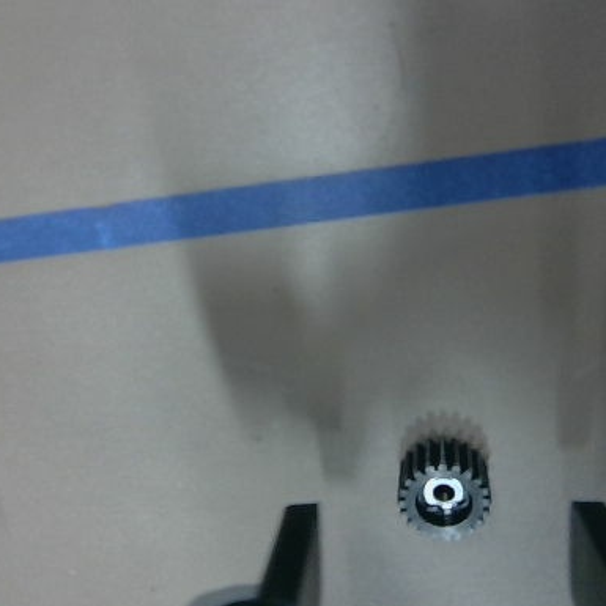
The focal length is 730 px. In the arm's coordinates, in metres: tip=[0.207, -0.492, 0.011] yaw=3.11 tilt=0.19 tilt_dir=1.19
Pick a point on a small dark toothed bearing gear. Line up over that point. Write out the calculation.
Small dark toothed bearing gear: pixel (443, 493)
Where the gripper would land: (443, 512)
Gap right in the image ~ 0.000 m
Gap up in the image ~ 0.004 m
Image right, in the arm's axes = (cos(yaw), sin(yaw)) = (cos(3.11), sin(3.11)) = (-1.000, 0.032)
Image up, in the arm's axes = (-sin(yaw), cos(yaw)) = (-0.032, -1.000)
Move = gap right * image right + gap up * image up = 0.000 * (-1.000, 0.032) + 0.004 * (-0.032, -1.000) = (0.000, -0.004) m
Target = tip + move = (0.207, -0.492) + (0.000, -0.004) = (0.207, -0.496) m
Distance to move = sqrt(0.000**2 + (-0.004)**2) = 0.004 m
Lined up before moving (within 0.02 m)? 0.004 < 0.02, so yes
